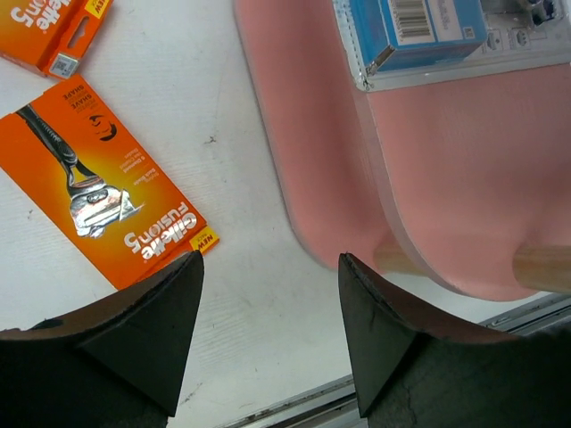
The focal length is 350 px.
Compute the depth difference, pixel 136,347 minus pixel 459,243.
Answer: -13.4 cm.
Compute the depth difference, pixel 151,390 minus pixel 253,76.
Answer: -26.9 cm.
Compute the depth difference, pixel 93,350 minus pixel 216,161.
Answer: -30.2 cm.
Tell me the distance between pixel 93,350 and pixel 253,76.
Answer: 34.2 cm.
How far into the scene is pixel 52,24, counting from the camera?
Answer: 30.0 cm.
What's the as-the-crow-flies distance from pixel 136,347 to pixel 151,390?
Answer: 1.7 cm.
